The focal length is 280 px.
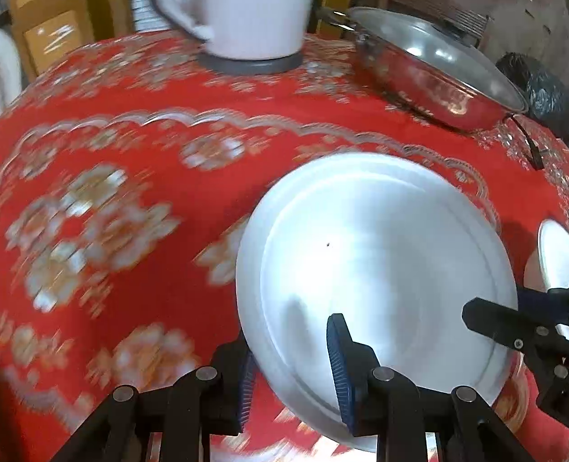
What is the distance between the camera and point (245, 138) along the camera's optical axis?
9.14 inches

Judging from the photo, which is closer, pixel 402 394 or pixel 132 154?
pixel 402 394

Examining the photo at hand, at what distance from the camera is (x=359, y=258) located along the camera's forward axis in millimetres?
152

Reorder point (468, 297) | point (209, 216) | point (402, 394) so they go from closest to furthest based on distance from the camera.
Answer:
point (402, 394)
point (468, 297)
point (209, 216)

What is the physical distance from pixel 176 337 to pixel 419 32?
485 mm

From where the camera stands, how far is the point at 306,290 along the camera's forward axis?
13.2cm

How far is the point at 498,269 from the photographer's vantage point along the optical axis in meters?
0.12

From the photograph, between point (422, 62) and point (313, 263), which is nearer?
point (313, 263)

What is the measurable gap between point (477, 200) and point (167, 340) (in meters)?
0.30

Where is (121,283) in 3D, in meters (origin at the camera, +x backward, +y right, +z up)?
(-0.156, -0.106, -0.031)

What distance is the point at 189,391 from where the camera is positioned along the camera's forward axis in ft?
0.21

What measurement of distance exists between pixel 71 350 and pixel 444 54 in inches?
22.12

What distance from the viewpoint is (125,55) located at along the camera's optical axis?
326 millimetres

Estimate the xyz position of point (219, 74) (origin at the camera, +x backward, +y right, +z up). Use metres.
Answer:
(-0.290, -0.078, 0.188)

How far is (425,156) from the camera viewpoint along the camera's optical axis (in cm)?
25.4

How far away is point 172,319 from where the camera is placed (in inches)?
5.91

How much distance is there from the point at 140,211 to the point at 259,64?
22.3 centimetres
